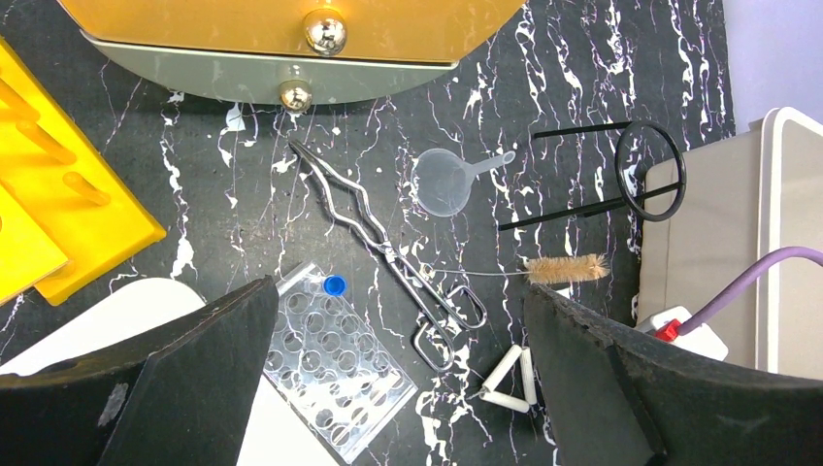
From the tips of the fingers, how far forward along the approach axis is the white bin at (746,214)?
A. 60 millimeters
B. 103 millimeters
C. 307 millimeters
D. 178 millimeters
D. 178 millimeters

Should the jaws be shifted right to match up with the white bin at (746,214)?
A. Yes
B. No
A. Yes

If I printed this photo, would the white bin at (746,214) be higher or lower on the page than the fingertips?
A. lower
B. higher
B. higher

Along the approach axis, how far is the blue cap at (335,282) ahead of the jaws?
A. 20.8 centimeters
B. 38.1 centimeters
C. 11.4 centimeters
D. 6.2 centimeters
D. 6.2 centimeters

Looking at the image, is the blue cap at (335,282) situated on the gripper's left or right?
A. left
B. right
A. left

